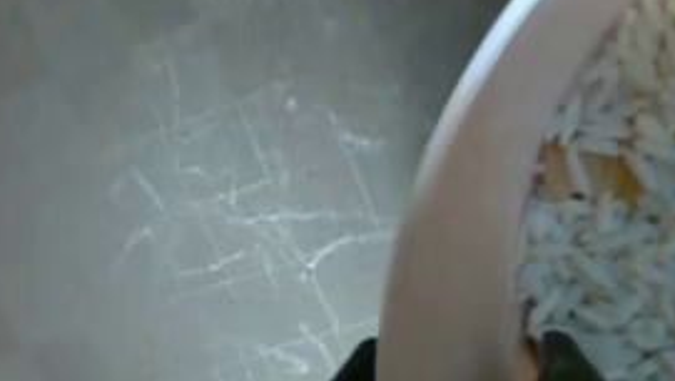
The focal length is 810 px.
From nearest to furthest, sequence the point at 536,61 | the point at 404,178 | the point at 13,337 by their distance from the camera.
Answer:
the point at 536,61
the point at 404,178
the point at 13,337

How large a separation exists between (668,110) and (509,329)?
34 millimetres

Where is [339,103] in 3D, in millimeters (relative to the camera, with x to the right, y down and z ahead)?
(1, -13, 118)

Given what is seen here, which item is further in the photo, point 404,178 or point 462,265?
point 404,178

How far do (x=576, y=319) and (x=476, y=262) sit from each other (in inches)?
0.64

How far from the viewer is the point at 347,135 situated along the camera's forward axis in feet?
0.391

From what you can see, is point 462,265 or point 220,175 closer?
point 462,265

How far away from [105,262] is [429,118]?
57mm

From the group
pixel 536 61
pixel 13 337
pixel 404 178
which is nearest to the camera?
pixel 536 61

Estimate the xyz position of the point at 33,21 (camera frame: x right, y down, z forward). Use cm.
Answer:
(-4.5, -2.6, 12.6)

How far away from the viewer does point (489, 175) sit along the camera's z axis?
0.094 m

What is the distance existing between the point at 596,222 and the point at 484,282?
0.053ft

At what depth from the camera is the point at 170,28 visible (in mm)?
121

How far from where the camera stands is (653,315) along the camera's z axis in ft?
0.325

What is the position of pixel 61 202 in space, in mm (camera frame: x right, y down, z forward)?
(-42, 2, 134)

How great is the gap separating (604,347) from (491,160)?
1.14 inches

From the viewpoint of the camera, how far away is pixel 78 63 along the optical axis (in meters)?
0.126

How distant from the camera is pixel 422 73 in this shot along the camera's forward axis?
0.113 metres

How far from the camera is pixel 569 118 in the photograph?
96mm

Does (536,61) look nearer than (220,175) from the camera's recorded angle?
Yes

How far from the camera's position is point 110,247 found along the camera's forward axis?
134 millimetres

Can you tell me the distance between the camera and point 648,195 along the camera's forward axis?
0.096 metres

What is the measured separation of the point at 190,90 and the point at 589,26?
0.198ft
